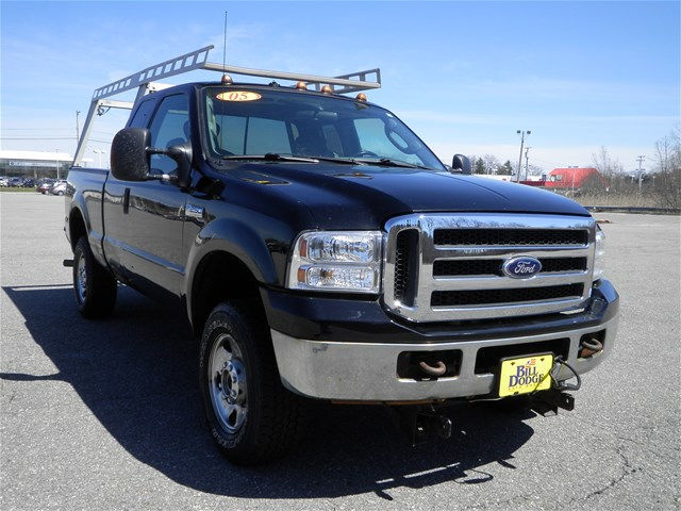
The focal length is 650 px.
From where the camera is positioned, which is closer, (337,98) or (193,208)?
(193,208)

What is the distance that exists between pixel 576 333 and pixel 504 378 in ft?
1.73

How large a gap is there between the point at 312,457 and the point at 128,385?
1685 millimetres

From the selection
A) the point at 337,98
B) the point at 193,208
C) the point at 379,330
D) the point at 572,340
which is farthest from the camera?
the point at 337,98

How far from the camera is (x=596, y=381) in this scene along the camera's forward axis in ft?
15.9

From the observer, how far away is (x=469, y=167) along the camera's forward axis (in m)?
5.09

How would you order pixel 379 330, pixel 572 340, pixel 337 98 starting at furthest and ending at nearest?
pixel 337 98
pixel 572 340
pixel 379 330

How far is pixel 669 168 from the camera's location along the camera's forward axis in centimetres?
5316

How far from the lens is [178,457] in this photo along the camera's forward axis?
11.0ft

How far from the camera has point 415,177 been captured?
3449 millimetres

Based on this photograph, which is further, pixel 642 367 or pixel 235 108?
pixel 642 367

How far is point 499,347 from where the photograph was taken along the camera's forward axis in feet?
9.50

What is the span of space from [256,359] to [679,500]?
2.10 m

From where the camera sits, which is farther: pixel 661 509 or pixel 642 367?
pixel 642 367

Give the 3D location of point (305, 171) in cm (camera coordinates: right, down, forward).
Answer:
(-18, -44, 339)

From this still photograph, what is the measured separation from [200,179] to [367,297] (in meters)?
1.47

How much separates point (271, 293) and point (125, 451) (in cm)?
131

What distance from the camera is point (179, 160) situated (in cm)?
380

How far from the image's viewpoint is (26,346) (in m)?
5.32

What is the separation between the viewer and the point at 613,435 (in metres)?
3.79

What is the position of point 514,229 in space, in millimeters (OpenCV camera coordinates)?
(788, -118, 2932)

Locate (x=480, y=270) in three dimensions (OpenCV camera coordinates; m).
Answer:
(0.62, 0.07, 2.88)

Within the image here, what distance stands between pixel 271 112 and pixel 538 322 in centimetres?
221
